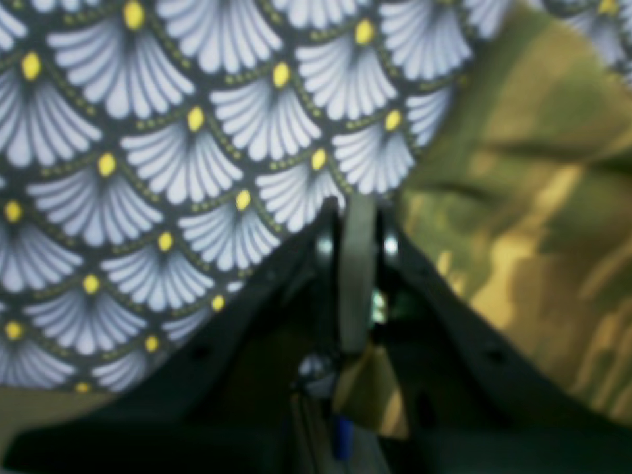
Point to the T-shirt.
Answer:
[577, 231]

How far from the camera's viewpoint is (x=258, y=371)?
0.07 metres

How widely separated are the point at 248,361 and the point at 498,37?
5.00 inches

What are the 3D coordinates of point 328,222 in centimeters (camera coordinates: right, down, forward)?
(0.4, -0.4, 9.9)

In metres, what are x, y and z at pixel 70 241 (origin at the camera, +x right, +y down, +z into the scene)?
(-0.074, 0.002, 0.115)

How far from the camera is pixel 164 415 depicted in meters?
0.05

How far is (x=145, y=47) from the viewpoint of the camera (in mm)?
100

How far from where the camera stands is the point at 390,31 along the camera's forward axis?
107 mm

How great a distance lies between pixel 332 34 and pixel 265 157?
0.04 m

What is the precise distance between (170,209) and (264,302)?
5.6 centimetres

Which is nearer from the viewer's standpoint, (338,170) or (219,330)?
(219,330)

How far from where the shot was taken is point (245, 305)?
7.6 centimetres

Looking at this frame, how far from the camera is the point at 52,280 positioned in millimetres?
119

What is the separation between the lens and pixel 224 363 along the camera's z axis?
2.46 inches

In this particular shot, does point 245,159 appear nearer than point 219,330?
No

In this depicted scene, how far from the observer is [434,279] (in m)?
0.08

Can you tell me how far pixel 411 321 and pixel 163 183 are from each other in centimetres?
8.3
